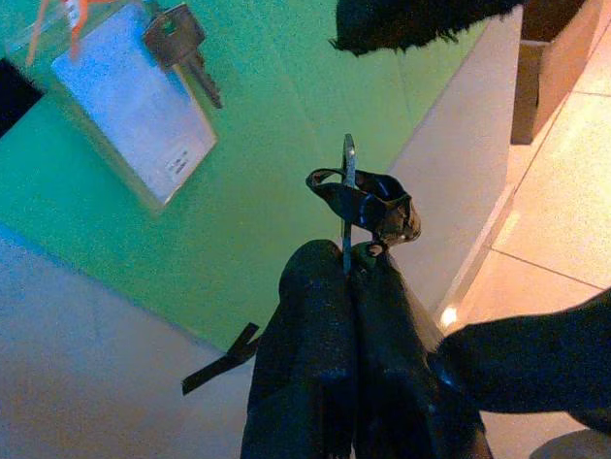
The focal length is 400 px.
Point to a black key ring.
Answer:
(369, 204)

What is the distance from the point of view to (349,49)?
9.4 centimetres

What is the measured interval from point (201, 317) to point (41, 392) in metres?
0.103

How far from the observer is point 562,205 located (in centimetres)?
89.0

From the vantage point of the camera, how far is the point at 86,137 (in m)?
0.182

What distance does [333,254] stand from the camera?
8.9cm

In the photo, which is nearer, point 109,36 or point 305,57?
point 109,36

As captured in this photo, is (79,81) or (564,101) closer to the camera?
(79,81)

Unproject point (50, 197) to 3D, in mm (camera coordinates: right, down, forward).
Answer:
(-118, -15, 182)

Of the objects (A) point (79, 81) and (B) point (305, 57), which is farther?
(B) point (305, 57)

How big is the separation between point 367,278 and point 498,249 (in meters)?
0.919

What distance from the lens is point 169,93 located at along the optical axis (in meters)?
0.196

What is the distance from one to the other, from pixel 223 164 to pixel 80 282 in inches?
4.14

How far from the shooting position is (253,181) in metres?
0.279

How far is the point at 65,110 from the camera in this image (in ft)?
0.554

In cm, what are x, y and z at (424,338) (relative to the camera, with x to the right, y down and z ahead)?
(2.0, 1.8, 6.6)

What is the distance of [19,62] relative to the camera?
0.152 m
